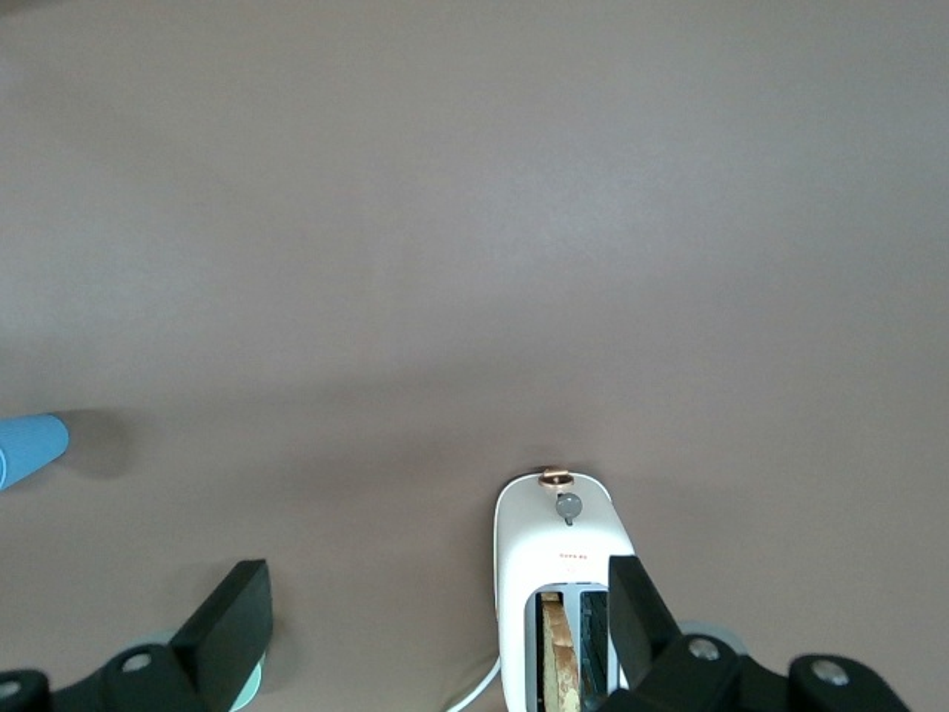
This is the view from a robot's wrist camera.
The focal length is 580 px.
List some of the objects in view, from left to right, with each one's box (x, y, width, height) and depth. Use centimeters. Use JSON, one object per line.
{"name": "blue cup", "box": [0, 414, 68, 76], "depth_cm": 61.7}
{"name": "white toaster", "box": [494, 469, 141, 243], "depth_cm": 53.3}
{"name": "bread slice", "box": [541, 593, 39, 119], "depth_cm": 48.6}

